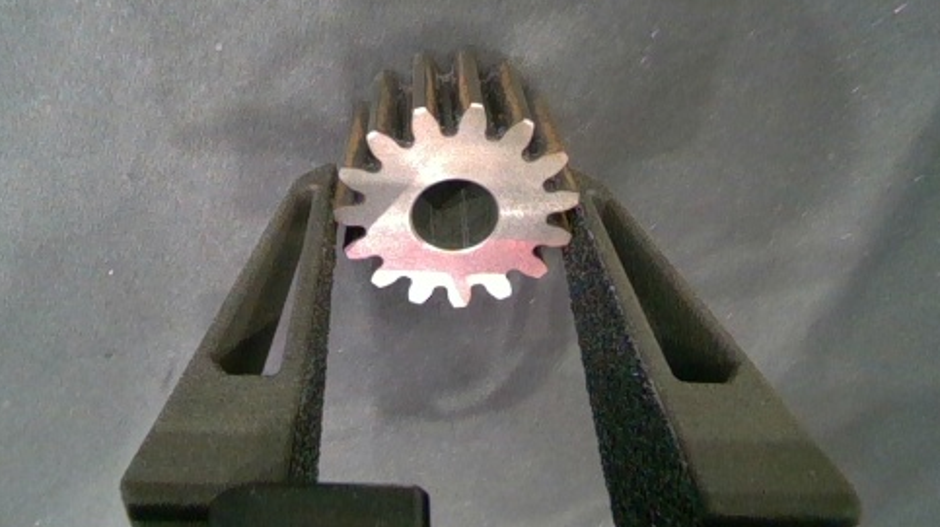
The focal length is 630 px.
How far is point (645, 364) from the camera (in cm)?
7.9
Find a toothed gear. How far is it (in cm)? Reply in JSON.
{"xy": [452, 152], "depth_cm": 10.5}
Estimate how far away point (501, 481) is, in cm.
19.3
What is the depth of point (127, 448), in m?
0.182
